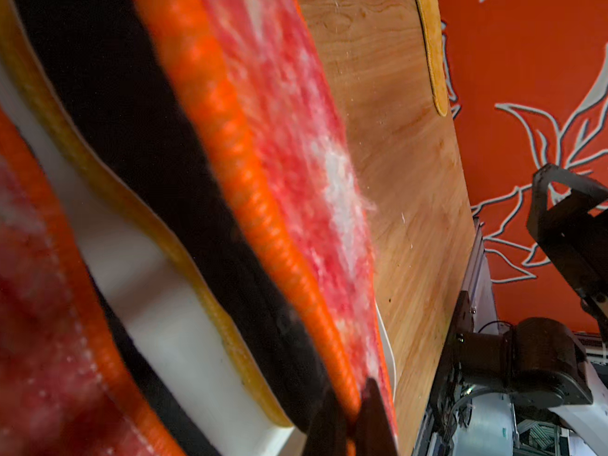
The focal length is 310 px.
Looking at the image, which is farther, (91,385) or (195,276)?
(195,276)

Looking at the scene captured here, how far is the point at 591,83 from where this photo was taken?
419 mm

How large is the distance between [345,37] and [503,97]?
1.317ft

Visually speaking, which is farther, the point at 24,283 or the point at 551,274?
the point at 551,274

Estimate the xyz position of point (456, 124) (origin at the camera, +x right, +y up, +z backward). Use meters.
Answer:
(0.295, 0.188, -0.561)

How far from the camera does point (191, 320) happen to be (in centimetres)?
14.1

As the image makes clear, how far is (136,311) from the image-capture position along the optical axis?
125 millimetres

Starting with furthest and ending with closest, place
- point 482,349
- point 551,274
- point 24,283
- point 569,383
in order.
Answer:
point 551,274, point 482,349, point 569,383, point 24,283

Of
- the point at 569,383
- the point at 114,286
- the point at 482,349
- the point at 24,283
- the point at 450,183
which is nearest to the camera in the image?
the point at 24,283

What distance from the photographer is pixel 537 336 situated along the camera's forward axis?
0.346 m

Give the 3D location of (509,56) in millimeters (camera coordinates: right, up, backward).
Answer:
(342, 267, -468)

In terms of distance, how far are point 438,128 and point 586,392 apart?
35.0 cm

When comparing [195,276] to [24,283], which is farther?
[195,276]

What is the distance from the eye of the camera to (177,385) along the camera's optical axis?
13.5 cm

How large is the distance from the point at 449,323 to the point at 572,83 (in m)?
0.405

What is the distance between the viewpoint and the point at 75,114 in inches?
4.33

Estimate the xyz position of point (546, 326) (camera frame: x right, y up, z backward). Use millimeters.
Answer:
(298, -114, -350)

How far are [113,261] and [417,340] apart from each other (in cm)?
29.8

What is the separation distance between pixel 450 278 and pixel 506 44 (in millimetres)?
374

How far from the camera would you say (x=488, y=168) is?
0.562m

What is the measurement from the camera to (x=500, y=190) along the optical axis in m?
0.565

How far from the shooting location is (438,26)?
0.428m

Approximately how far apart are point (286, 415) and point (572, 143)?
59.4 centimetres
